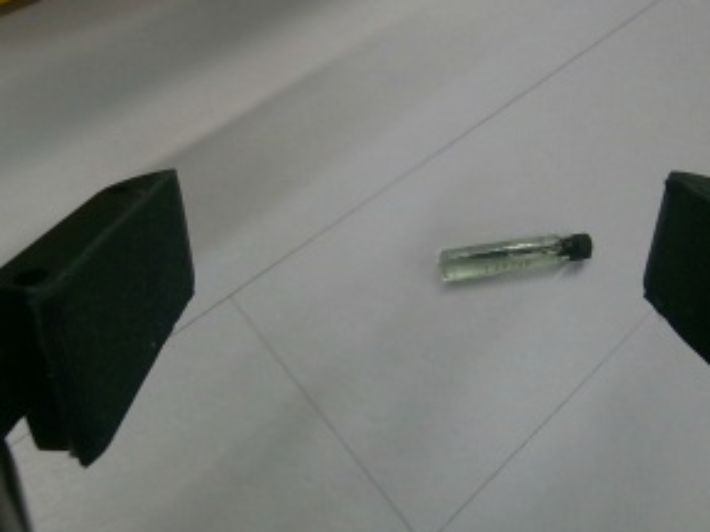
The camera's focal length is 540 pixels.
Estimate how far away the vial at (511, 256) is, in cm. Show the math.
Real size: about 5.2 cm
Edge pixels: (439, 267), (590, 245)
Size in pixels = sqrt((590 - 439)^2 + (267 - 245)^2) = 153 px
Depth = focal length * real size / size in pixels = 540 * 5.2 / 153 = 18.4 cm
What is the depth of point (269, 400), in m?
0.158
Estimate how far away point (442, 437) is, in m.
0.157
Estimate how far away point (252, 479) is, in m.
0.148
